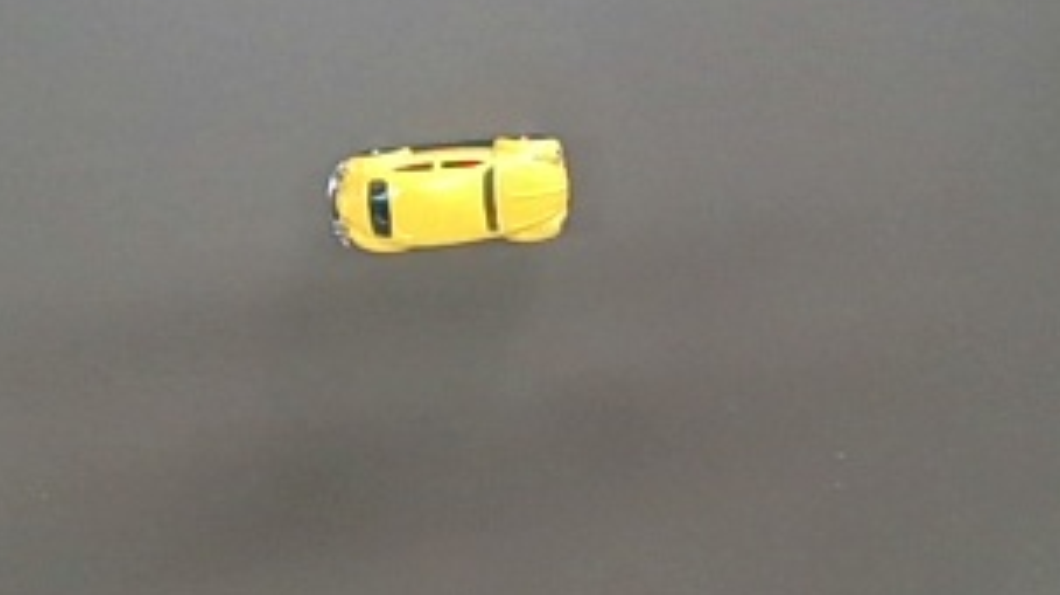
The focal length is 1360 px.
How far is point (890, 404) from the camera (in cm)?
66.6
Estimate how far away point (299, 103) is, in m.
0.62
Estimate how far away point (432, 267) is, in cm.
64.3
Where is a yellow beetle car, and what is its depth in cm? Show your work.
Location: (495, 187)
Opposite edges: (329, 201), (567, 187)
Span in pixels = √((567 − 329)² + (201 − 187)²) = 238 px
Actual span ≈ 10.8 cm
Distance from the camera = focal length × actual span ÷ span in pixels = 1360 × 10.8 ÷ 238 = 61.7 cm
